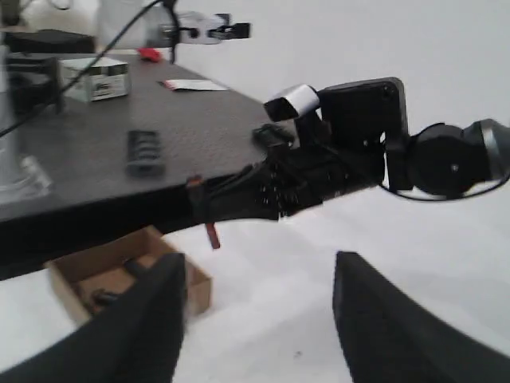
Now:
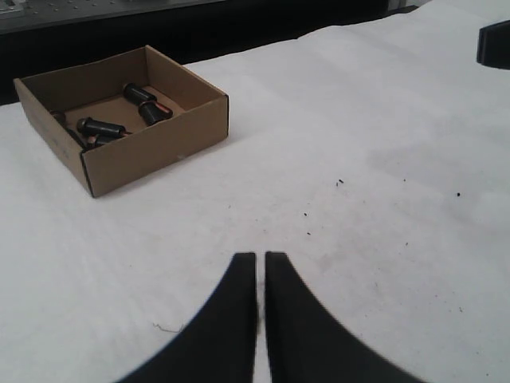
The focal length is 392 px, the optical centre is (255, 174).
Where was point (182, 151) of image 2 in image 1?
hidden
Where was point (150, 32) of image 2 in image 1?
[146, 206]
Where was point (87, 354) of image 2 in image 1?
out of view
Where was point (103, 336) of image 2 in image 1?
out of view
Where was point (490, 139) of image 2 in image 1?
hidden
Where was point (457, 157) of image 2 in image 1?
hidden
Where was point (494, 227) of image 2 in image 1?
out of view
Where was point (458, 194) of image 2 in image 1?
hidden
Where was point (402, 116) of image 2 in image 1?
hidden
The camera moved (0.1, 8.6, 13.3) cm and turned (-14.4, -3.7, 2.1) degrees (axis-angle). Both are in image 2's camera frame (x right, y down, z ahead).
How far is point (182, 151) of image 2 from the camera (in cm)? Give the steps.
Same point in image 1: hidden, so can't triangulate
Estimated depth ≈ 37.3 cm
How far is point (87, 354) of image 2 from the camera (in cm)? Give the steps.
Same point in image 1: out of view, so can't triangulate
Estimated depth ≈ 23.4 cm
